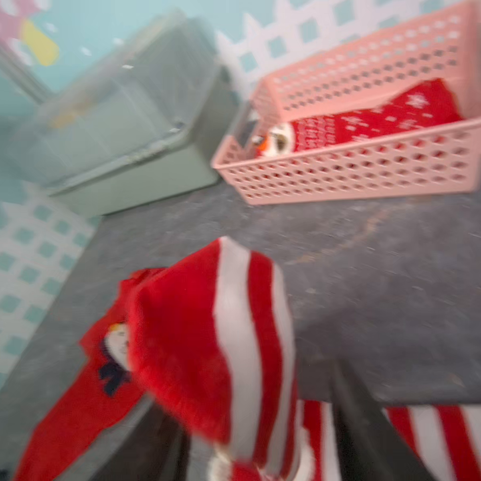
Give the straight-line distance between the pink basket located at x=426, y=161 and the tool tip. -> 25 centimeters
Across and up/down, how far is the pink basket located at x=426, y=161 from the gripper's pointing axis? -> right by 15 centimeters, up by 3 centimeters
